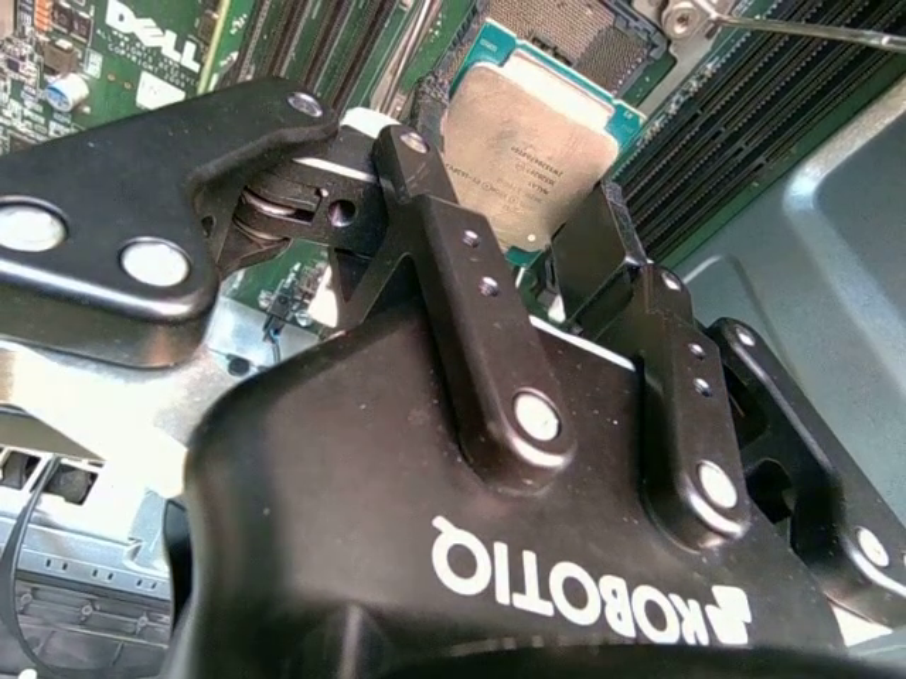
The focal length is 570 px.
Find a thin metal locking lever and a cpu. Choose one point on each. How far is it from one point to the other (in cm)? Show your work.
Thin metal locking lever: at (807, 28), depth ≈ 12.3 cm
Cpu: at (545, 135), depth ≈ 12.3 cm
Difference in the image plane ≈ 6.3 cm
Depth difference = 12.3 − 12.3 = 0.0 cm
Distance = √(difference in the image plane² + depth difference²) = √(6.3² + 0.0²) = 6.3 cm
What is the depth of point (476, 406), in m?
0.061
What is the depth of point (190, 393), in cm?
6.3
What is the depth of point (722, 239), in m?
0.202
